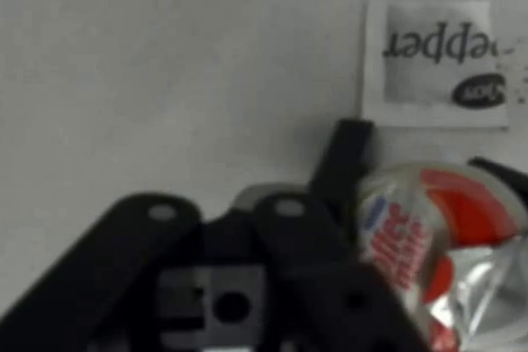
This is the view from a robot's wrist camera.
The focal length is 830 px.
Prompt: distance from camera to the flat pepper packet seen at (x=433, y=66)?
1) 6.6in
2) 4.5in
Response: 1

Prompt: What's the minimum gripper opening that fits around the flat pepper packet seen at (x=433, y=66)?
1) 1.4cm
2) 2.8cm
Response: 2

